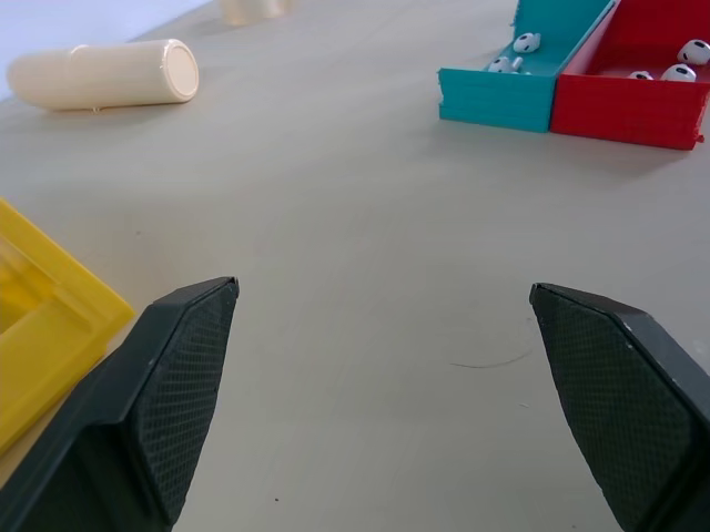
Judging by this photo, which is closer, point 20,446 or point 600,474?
point 600,474

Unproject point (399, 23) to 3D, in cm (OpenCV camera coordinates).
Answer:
(5.5, -27.7, 49.0)

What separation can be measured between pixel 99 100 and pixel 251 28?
0.263m

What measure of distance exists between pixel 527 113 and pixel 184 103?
32.8 centimetres

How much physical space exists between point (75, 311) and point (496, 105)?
0.858 ft

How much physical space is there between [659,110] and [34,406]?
319 mm

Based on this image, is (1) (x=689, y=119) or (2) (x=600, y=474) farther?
(1) (x=689, y=119)

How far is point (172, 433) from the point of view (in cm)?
6.6

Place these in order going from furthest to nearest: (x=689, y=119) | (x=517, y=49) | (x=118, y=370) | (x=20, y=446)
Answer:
1. (x=517, y=49)
2. (x=689, y=119)
3. (x=20, y=446)
4. (x=118, y=370)

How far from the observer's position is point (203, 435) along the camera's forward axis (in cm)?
7.7

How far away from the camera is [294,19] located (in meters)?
0.607

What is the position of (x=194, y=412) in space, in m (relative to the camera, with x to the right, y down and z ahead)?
(-0.026, 0.024, 0.073)

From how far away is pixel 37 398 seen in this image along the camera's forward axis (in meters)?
0.159

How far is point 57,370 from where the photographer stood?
0.163 metres

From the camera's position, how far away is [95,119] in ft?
1.478

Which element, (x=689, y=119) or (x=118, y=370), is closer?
(x=118, y=370)

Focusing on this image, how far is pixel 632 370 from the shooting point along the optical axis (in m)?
0.066

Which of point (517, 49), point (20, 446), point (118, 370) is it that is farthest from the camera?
point (517, 49)

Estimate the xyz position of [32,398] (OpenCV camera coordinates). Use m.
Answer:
(-0.116, 0.048, 0.158)

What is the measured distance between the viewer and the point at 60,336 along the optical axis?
170 millimetres

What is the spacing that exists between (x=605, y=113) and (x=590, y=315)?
21.8 cm

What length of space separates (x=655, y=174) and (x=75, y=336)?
273 millimetres

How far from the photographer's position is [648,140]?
0.237m
